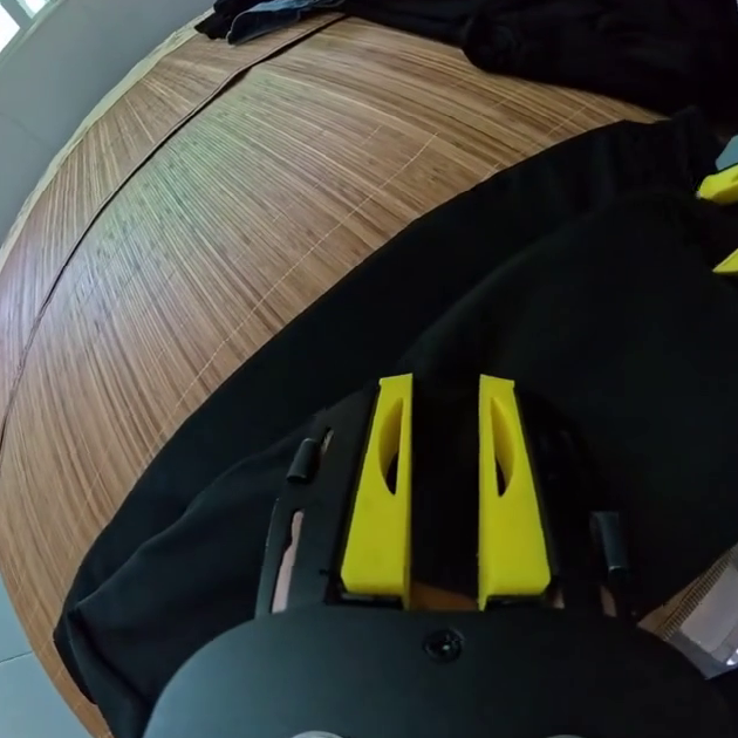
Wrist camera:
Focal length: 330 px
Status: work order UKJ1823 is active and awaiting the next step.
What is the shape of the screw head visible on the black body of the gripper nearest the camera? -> Round
Would you say pixel [178, 214] or pixel [531, 144] is farther from the camera? -> pixel [178, 214]
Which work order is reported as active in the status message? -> UKJ1823
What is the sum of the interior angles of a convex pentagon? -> 540 degrees
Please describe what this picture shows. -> A gripper with yellow fingers is positioned over black fabric lying on a brown slatted surface, with more dark clothing at the top and part of another yellow-fingered gripper at the right edge.
Is pixel [241, 327] nearer to the point the photo was taken from than the bamboo mat seen at [227, 203]? -> yes
What is the distance between the camera and pixel [292, 213]? -> around 30.9 cm
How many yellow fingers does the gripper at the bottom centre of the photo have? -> Two
What distance separates pixel [531, 144] from pixel [191, 258]? -> around 37.0 cm
